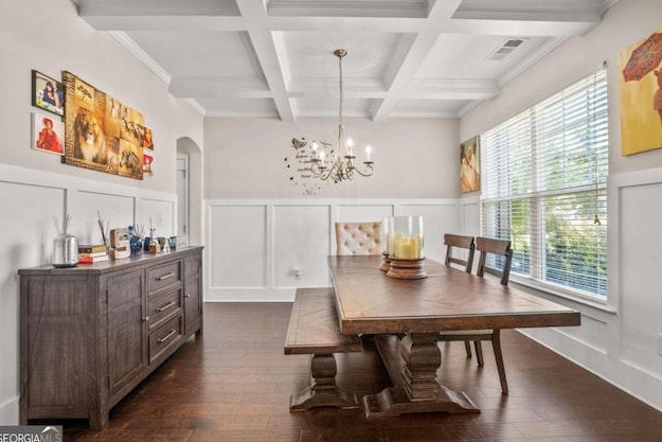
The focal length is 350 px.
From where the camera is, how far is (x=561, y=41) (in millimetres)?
2871

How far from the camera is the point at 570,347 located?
9.00ft

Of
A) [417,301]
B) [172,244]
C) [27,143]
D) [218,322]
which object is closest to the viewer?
[417,301]

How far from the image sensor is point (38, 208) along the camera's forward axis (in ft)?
6.66

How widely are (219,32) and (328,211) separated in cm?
261

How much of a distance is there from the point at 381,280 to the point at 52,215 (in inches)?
80.0

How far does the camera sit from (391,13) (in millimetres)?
2425

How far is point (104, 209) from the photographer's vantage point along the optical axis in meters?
2.65

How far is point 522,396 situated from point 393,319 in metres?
1.40

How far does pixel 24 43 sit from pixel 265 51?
1.55 m

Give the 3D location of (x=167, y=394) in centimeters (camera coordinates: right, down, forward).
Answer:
(-104, 111, 224)

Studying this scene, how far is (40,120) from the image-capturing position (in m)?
2.05

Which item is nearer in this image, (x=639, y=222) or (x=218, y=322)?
(x=639, y=222)

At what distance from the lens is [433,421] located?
1905 mm

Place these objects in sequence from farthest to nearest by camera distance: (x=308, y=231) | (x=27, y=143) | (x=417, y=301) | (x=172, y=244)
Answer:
(x=308, y=231) > (x=172, y=244) > (x=27, y=143) > (x=417, y=301)

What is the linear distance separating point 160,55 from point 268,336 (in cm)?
280

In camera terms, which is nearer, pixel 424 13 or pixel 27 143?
pixel 27 143

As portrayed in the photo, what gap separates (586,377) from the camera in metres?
2.42

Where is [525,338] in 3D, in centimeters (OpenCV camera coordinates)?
(182, 110, 326)

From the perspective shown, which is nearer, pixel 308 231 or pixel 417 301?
pixel 417 301

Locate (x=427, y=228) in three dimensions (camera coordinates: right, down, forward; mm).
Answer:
(1377, 107, 5005)

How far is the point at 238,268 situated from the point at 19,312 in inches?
120

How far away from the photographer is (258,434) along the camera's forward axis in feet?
5.96
